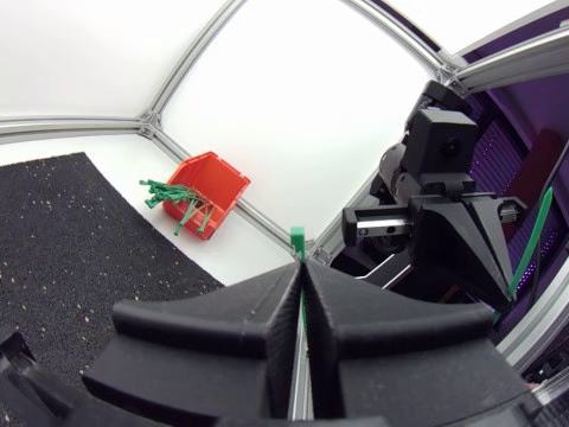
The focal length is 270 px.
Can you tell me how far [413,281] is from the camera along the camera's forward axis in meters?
1.218

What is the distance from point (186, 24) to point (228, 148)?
0.418 m

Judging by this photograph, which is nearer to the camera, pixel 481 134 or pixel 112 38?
pixel 112 38

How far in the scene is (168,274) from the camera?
414 millimetres

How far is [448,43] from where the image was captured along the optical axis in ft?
1.752

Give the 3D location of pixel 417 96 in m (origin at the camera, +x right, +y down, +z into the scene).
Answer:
(0.409, -0.356, 0.698)

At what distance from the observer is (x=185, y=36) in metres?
0.651

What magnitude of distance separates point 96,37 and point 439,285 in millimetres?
1691

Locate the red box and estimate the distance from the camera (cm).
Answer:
(211, 196), 71.6 cm

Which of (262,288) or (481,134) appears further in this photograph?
(481,134)

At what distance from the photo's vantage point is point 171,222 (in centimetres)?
54.8

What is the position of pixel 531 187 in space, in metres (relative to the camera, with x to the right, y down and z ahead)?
(2.277, -0.183, 1.697)

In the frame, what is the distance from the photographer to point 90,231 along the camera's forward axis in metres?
0.348

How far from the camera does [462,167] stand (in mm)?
171

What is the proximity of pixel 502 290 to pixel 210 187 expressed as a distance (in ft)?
2.277

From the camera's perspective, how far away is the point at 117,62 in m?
0.504

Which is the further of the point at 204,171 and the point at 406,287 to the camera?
the point at 406,287

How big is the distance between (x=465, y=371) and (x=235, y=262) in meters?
0.595
